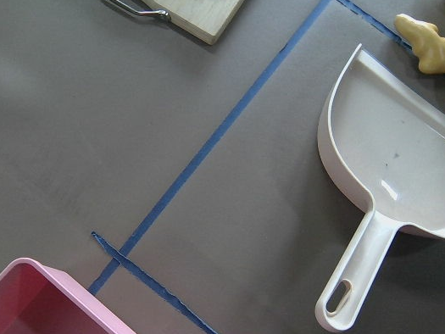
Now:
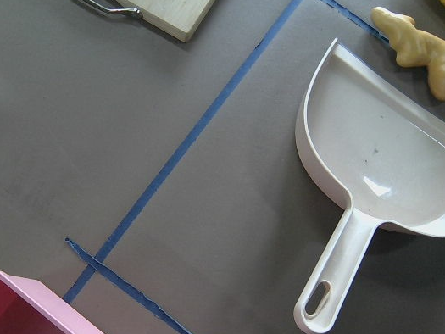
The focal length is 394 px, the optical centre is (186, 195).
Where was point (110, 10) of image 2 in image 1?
[139, 12]
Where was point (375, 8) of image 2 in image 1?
[398, 15]
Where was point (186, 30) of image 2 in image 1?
[213, 33]
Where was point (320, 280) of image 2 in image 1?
[341, 279]
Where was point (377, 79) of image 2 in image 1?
[399, 84]
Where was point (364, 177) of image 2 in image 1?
[384, 181]
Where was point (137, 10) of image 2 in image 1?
[166, 13]
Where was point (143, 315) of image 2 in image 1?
[165, 309]
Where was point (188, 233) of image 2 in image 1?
[210, 230]
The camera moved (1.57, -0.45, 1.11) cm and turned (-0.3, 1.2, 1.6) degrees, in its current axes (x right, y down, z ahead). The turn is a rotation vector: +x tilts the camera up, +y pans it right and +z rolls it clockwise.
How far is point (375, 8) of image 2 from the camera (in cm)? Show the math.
Same point in image 1: (398, 15)
Lens distortion: small
Without the rotation = (398, 15) rotated by (0.3, -1.2, -1.6) degrees = (383, 9)
Parallax in x = 383 - 375 = 8 px, too small to triangulate
Estimated depth ~ 45.0 cm
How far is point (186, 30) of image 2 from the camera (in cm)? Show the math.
Same point in image 1: (213, 33)
Lens distortion: small
Without the rotation = (213, 33) rotated by (0.3, -1.2, -1.6) degrees = (200, 30)
Parallax in x = 200 - 186 = 14 px
Pixels from centre = 200 - 186 = 14 px
Depth = (focal length * move right - pixels from centre * move ahead) / parallax = (394 * 1.57 - 14 * 1.11) / 14 = (618.58 - 15.54) / 14 = 603.04 / 14 = 43.1 cm
